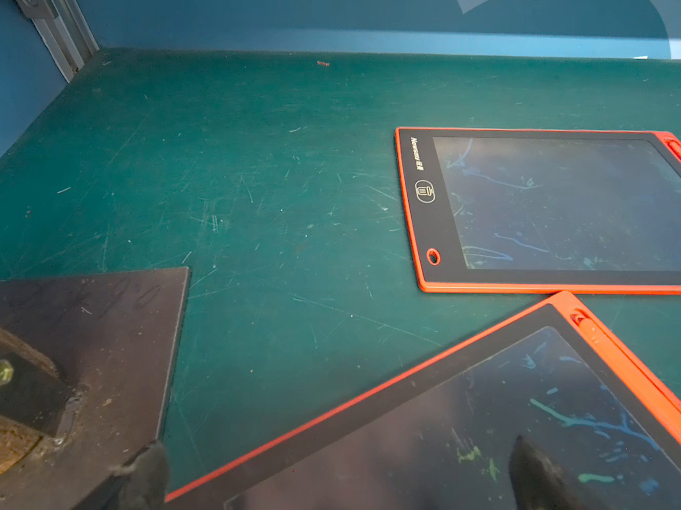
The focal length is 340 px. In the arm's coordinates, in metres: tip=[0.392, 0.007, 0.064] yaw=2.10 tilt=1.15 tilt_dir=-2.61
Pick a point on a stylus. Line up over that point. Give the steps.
Stylus: at (677, 148)
Going straight down, the gripper lands at: (337, 475)
Error right in the image ~ 0.258 m
Error up in the image ~ 0.201 m
Image right, in the arm's axes = (cos(yaw), sin(yaw)) = (cos(2.10), sin(2.10)) = (-0.505, 0.863)
Image up, in the arm's axes = (-sin(yaw), cos(yaw)) = (-0.863, -0.505)
Move = error right * image right + error up * image up = 0.258 * (-0.505, 0.863) + 0.201 * (-0.863, -0.505) = (-0.304, 0.121) m
Target = tip + move = (0.392, 0.007) + (-0.304, 0.121) = (0.088, 0.128) m
Distance to move = sqrt((-0.304)**2 + 0.121**2) = 0.327 m
Lined up to begin with (within 0.02 m)? 0.327 >= 0.02, so no
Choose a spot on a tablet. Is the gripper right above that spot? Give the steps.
Tablet: at (591, 212)
Going straight down, the gripper lands at: (337, 475)
Error right in the image ~ 0.163 m
Error up in the image ~ 0.136 m
Image right, in the arm's axes = (cos(yaw), sin(yaw)) = (cos(2.10), sin(2.10)) = (-0.505, 0.863)
Image up, in the arm's axes = (-sin(yaw), cos(yaw)) = (-0.863, -0.505)
Move = error right * image right + error up * image up = 0.163 * (-0.505, 0.863) + 0.136 * (-0.863, -0.505) = (-0.200, 0.072) m
Target = tip + move = (0.392, 0.007) + (-0.200, 0.072) = (0.192, 0.079) m
Distance to move = sqrt((-0.200)**2 + 0.072**2) = 0.213 m
Lined up (within 0.02 m)? 0.213 >= 0.02, so no
